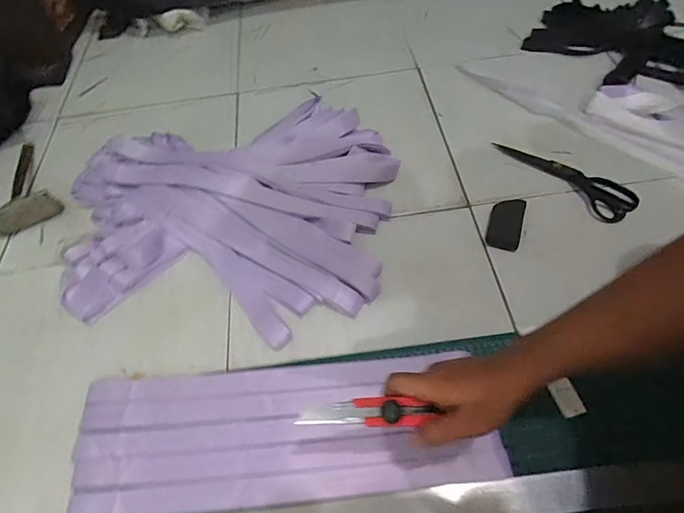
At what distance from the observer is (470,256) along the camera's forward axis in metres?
0.62

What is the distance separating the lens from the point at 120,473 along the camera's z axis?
0.48m

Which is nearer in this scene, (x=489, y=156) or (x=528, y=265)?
(x=528, y=265)

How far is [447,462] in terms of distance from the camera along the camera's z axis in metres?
0.47

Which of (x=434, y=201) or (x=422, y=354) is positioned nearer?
(x=422, y=354)

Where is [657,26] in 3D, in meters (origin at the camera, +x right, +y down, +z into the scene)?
(0.677, -0.494, 0.877)

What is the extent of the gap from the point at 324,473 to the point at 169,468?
0.18 metres

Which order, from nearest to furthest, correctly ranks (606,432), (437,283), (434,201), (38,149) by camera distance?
(606,432) → (437,283) → (434,201) → (38,149)

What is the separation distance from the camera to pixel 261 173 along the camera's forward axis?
2.145 feet

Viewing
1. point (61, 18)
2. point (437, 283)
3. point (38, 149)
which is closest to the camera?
point (437, 283)

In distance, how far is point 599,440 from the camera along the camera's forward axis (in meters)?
0.46

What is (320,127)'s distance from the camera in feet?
2.40

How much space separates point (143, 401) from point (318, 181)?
40.8 cm

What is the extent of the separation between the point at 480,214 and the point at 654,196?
0.28 metres

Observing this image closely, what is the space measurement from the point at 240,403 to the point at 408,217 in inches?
14.89

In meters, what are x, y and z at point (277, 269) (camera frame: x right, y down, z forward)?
(-0.096, 0.020, 0.611)

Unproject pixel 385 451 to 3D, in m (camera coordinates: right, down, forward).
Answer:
(0.051, 0.228, 0.479)

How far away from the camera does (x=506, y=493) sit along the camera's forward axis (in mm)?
447

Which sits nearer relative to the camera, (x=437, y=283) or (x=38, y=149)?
(x=437, y=283)

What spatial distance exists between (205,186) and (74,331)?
28.3 centimetres

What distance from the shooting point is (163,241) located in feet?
2.10

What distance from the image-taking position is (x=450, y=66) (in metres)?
0.89

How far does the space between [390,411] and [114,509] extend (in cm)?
33.9
